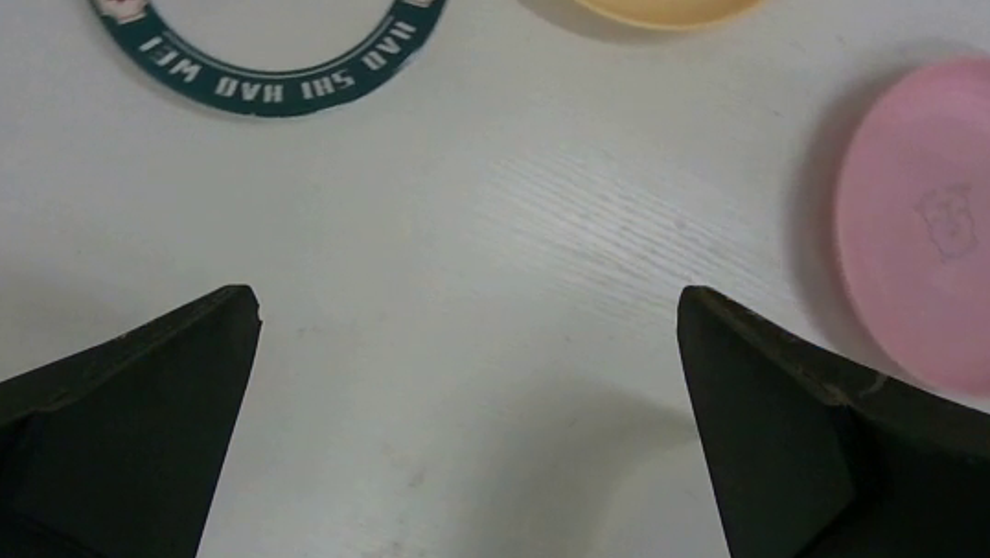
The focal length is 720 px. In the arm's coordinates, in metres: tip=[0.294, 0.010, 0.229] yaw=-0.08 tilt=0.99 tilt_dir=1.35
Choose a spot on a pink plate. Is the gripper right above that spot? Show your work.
Pink plate: at (965, 186)
Spot straight below the gripper: (403, 294)
Gap right in the picture ≈ 0.337 m
Gap up in the picture ≈ 0.062 m
Picture right, in the arm's axes = (cos(yaw), sin(yaw)) = (cos(-0.08), sin(-0.08)) = (0.997, -0.080)
Picture up, in the arm's axes = (-sin(yaw), cos(yaw)) = (0.080, 0.997)
Move = gap right × picture right + gap up × picture up = 0.337 × (0.997, -0.080) + 0.062 × (0.080, 0.997) = (0.341, 0.035) m
Goal = tip + move = (0.294, 0.010) + (0.341, 0.035) = (0.635, 0.045) m
Distance to move = √(0.341² + 0.035²) = 0.343 m
Lined up (within 0.02 m)? 0.343 ≥ 0.02, so no
